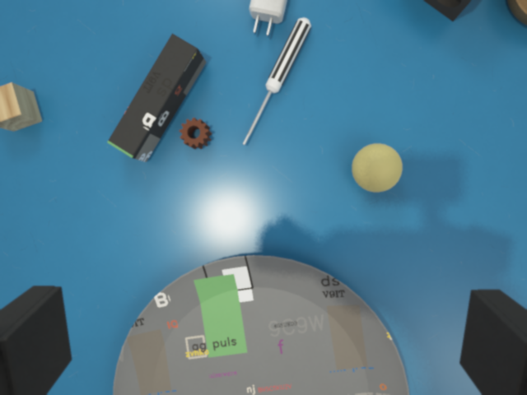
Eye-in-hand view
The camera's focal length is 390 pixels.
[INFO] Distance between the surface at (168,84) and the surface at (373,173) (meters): 0.195
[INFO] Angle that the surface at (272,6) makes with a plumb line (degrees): 89
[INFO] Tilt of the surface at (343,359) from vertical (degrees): 90
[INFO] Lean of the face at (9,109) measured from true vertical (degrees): 90
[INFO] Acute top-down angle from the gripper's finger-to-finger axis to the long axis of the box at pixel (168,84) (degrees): 59
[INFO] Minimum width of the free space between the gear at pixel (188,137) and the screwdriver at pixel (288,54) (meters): 0.032
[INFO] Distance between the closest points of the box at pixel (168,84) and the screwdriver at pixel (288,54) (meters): 0.063
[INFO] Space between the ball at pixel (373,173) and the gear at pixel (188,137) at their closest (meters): 0.134
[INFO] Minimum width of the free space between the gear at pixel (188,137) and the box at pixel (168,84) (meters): 0.017
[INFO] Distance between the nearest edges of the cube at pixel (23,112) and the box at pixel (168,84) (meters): 0.088
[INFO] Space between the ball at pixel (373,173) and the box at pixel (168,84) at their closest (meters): 0.168
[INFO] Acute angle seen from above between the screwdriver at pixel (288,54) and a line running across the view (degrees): 63
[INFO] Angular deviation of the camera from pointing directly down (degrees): 5
